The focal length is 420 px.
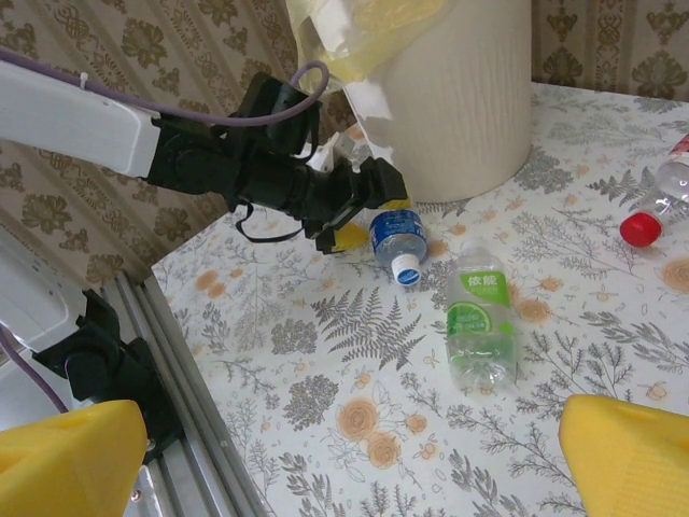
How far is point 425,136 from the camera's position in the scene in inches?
19.72

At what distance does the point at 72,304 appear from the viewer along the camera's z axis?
41.4 cm

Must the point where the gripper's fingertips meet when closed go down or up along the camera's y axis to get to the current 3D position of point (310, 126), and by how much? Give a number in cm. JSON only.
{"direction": "up", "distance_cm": 16.4}

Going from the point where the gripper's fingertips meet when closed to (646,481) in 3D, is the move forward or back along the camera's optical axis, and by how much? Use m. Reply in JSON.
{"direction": "back", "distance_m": 0.024}

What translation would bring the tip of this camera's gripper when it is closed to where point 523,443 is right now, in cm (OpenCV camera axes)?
(14.2, 11.5, 24.6)

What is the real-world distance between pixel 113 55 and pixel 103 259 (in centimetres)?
33.9

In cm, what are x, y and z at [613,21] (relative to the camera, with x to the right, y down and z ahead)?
(36.6, -32.7, 57.3)

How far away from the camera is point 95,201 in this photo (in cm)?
70.2

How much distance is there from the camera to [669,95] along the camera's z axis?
0.577 m

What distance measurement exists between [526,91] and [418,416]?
1.329 ft

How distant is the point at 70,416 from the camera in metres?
0.082

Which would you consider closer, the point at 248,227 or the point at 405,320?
the point at 405,320

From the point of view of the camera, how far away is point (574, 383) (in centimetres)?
35.6

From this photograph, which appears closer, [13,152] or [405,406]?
[405,406]

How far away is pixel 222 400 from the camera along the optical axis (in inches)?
18.91

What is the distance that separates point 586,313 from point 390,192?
0.751 ft

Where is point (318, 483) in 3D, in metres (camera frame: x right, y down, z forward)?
(-0.027, 0.202, 0.376)

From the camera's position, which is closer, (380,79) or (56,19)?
(380,79)

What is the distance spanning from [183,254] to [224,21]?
1.325ft

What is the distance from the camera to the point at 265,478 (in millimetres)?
396

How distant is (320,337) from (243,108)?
0.861ft

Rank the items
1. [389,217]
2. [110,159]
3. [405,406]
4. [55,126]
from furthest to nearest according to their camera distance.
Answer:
1. [389,217]
2. [405,406]
3. [110,159]
4. [55,126]

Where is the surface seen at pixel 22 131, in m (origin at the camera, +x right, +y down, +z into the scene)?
(-0.242, -0.094, 0.309)

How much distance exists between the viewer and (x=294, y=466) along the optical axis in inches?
15.51

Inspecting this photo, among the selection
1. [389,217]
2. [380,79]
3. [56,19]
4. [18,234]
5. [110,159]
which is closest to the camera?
[110,159]

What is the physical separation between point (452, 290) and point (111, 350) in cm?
36.2

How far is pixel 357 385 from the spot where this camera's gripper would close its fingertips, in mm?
352
